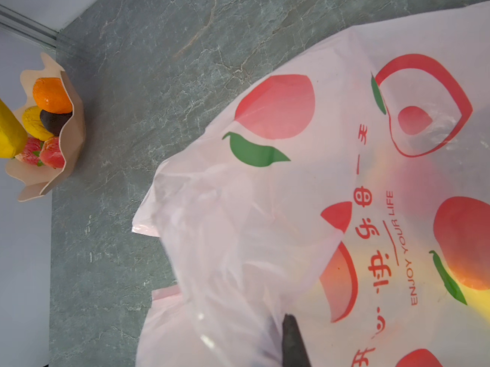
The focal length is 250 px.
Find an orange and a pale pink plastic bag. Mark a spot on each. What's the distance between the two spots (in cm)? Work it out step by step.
Orange: pixel (52, 100), depth ≈ 43.0 cm
Pale pink plastic bag: pixel (431, 150), depth ≈ 19.3 cm
Difference across the image ≈ 51.4 cm
Depth difference = 43.0 - 19.3 = 23.7 cm
Distance = √(difference across the image² + depth difference²) = √(51.4² + 23.7²) = 56.6 cm
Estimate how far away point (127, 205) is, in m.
0.406
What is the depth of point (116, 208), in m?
0.422
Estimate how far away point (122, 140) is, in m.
0.424
